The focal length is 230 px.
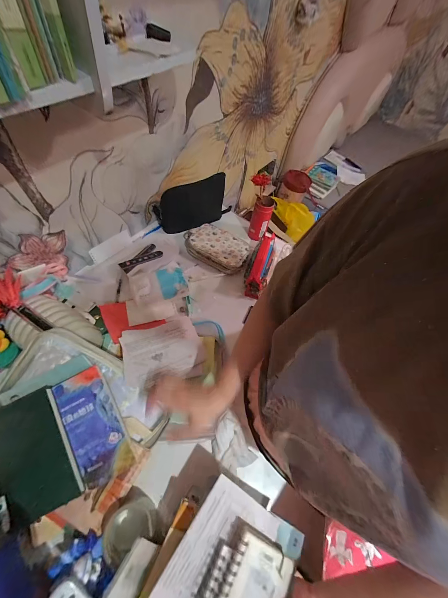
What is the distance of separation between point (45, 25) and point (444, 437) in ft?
2.018

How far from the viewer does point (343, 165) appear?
1590mm

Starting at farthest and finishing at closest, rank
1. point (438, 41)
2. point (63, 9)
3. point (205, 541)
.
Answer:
point (438, 41) > point (205, 541) > point (63, 9)

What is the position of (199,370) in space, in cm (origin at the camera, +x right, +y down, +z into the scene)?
(-6.7, 18.4, 59.4)

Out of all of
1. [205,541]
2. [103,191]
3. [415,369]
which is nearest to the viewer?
[415,369]

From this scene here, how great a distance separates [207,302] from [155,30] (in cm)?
60.7

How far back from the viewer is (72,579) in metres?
0.375

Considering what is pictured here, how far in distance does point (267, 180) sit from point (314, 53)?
0.805m

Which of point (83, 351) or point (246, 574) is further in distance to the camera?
point (83, 351)

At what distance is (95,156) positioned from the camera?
0.548 m

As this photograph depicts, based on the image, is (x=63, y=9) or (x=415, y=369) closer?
(x=415, y=369)

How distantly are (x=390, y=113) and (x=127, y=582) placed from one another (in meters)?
2.989

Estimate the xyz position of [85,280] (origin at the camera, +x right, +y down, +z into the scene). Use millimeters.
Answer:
(-431, -59, 687)

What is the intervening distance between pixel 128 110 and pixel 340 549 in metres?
1.016

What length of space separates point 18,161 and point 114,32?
1.005 feet

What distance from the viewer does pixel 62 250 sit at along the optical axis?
0.641m

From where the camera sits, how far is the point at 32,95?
11.51 inches

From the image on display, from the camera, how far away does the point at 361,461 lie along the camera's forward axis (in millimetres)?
228

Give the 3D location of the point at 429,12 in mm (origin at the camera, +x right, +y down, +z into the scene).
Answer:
(1325, -1860, 1456)

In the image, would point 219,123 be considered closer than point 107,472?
No

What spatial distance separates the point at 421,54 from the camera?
5.412 ft

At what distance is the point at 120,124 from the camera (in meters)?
0.562

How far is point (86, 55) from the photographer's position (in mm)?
307
